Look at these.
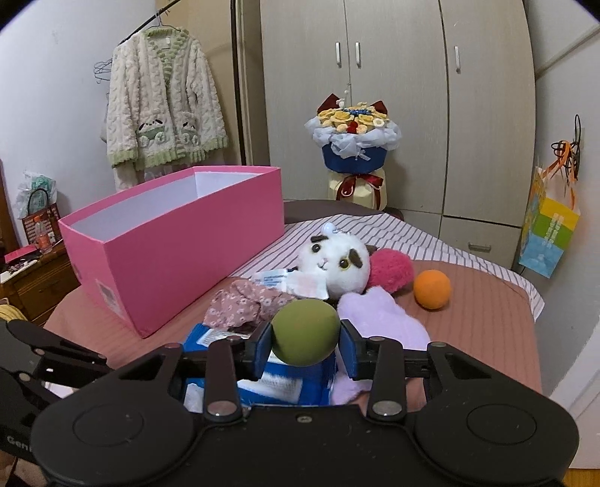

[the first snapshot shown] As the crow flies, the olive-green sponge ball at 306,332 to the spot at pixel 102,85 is 179.9 cm.
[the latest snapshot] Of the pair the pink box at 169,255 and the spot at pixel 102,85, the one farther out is the spot at pixel 102,85.
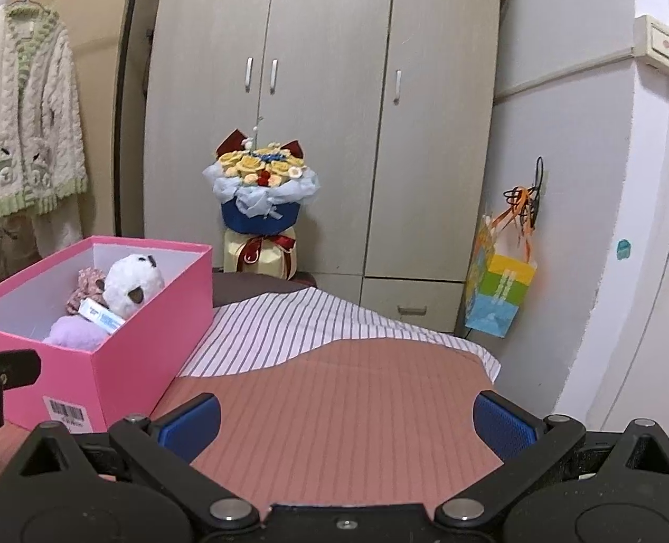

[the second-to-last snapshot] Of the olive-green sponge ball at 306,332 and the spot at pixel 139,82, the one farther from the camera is the spot at pixel 139,82.
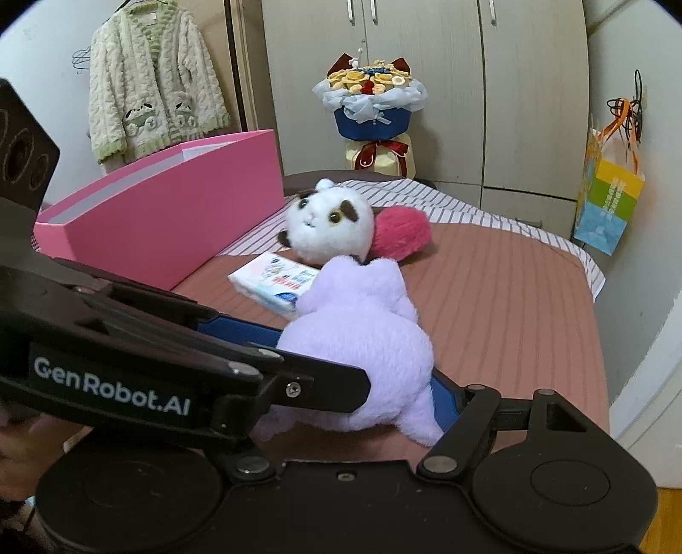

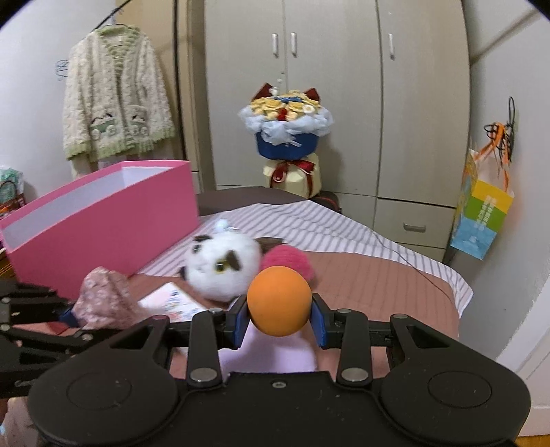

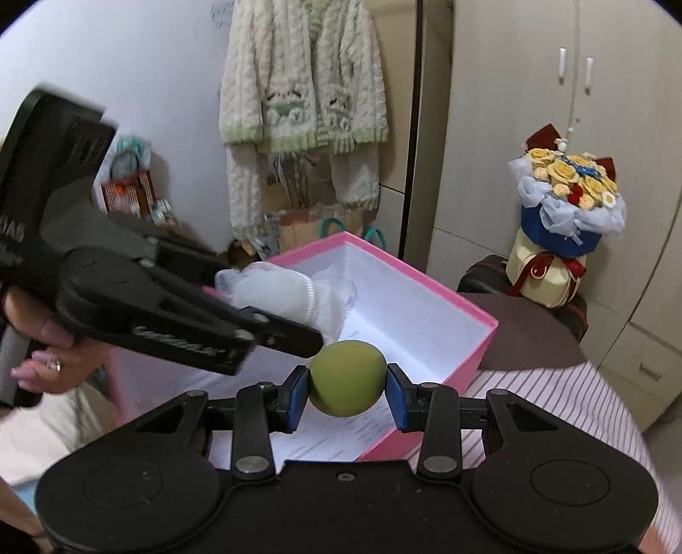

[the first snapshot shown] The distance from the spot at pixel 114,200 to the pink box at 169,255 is 20.7 cm.
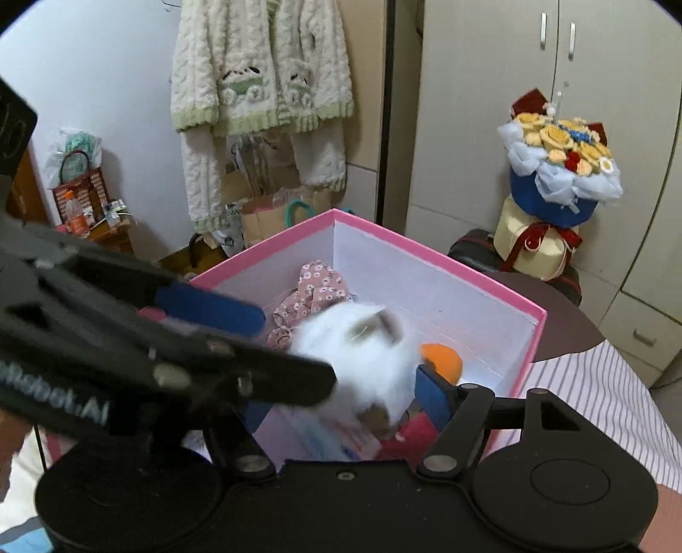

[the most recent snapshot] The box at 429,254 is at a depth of 23.9 cm.
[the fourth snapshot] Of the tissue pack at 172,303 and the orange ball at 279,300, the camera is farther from the tissue pack.
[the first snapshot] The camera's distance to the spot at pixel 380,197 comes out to 82.8 cm.
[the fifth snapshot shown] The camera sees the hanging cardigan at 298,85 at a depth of 75.5 cm.
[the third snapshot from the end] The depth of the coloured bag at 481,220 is 45.2 cm.
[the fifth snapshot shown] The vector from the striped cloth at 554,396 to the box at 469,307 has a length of 18.0 cm.
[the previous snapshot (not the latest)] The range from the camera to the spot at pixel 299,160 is 136.5 cm.
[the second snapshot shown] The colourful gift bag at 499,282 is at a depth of 79.7 cm.
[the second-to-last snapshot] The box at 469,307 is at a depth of 26.9 cm.
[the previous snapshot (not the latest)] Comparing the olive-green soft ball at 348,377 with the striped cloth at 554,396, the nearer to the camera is the olive-green soft ball.
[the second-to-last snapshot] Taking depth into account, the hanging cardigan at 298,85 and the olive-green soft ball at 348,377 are 91.6 cm apart.
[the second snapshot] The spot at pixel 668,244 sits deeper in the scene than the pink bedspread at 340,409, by 14.4 cm.
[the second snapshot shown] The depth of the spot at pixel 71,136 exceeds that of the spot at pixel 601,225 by 40.9 cm.
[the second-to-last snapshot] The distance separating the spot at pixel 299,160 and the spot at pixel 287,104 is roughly 59.8 cm.
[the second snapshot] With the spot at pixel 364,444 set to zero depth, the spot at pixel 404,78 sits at 70.6 cm.
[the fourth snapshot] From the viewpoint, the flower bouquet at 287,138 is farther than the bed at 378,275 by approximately 38.8 cm.
